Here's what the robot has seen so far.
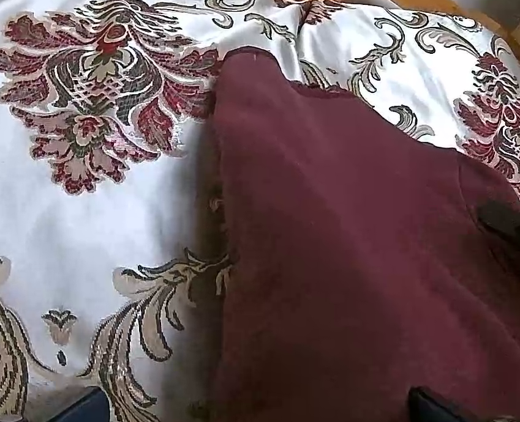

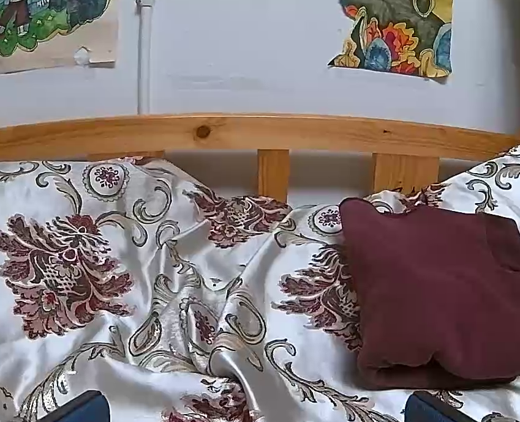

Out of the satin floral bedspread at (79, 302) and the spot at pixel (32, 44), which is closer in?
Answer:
satin floral bedspread at (79, 302)
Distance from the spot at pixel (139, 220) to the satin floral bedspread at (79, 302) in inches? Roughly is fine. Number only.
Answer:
7
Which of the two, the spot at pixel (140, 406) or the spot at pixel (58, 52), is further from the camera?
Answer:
spot at pixel (58, 52)
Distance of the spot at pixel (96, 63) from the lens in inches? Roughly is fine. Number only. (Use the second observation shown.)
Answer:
27
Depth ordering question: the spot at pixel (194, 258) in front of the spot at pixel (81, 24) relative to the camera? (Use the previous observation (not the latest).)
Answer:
Yes.
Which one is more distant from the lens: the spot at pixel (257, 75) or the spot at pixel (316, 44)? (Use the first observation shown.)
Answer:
spot at pixel (316, 44)
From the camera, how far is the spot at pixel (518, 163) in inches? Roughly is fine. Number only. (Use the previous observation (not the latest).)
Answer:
15
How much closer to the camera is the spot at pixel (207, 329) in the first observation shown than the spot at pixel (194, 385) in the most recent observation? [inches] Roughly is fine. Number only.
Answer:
5
